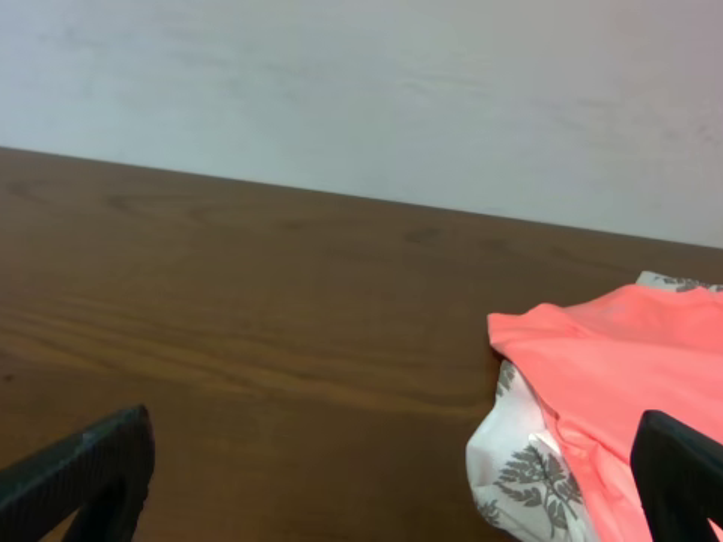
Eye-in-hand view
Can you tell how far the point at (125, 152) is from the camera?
62.9 centimeters

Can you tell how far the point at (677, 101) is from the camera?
50.8 centimeters

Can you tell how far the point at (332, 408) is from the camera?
31.8 centimeters

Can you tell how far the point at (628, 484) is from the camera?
25.2 centimeters

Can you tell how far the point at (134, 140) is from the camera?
61.9 centimeters

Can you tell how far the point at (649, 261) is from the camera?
53.4 centimeters

